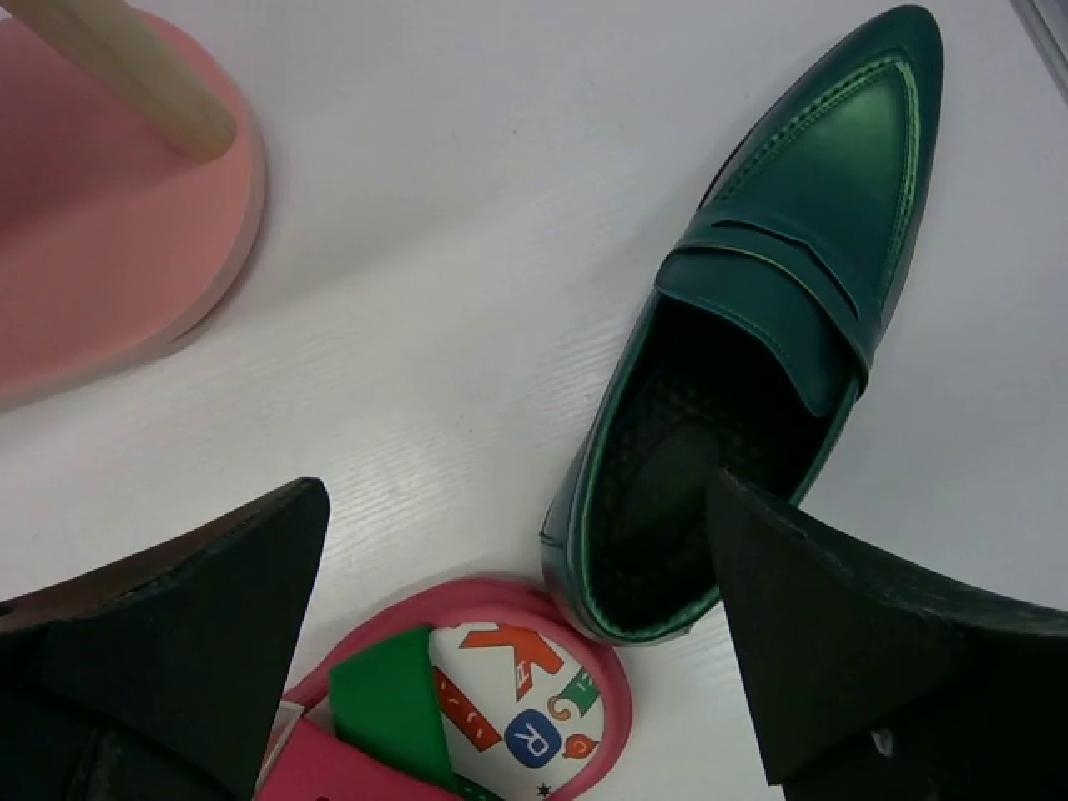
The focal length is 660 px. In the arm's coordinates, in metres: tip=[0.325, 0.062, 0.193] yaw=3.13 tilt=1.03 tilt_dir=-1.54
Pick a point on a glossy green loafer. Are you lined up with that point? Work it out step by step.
Glossy green loafer: pixel (743, 367)
Going straight down, the gripper lands at: (547, 499)
Error right in the image ≈ 0.082 m
Error up in the image ≈ 0.054 m
Image right, in the arm's axes = (cos(yaw), sin(yaw)) = (cos(3.13), sin(3.13)) = (-1.000, 0.012)
Image up, in the arm's axes = (-sin(yaw), cos(yaw)) = (-0.012, -1.000)
Move = error right · image right + error up · image up = 0.082 · (-1.000, 0.012) + 0.054 · (-0.012, -1.000) = (-0.083, -0.053) m
Goal = tip + move = (0.325, 0.062) + (-0.083, -0.053) = (0.242, 0.009) m
Distance to move = √((-0.083)² + (-0.053)²) = 0.098 m
Lined up (within 0.02 m)? 0.098 ≥ 0.02, so no
